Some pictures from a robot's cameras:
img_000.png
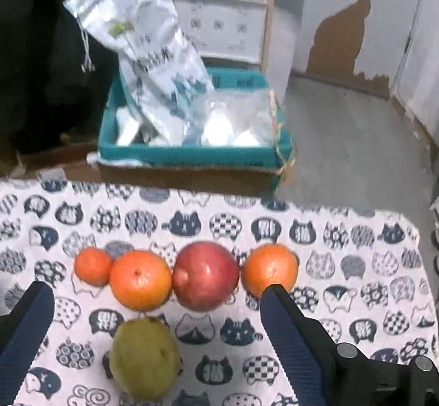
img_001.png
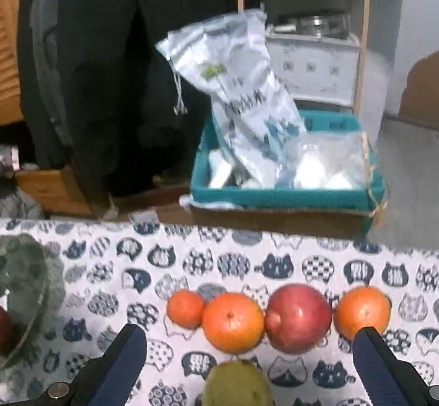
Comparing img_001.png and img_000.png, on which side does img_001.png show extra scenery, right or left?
left

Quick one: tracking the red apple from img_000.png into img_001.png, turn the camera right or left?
right

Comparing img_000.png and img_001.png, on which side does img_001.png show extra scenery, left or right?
left

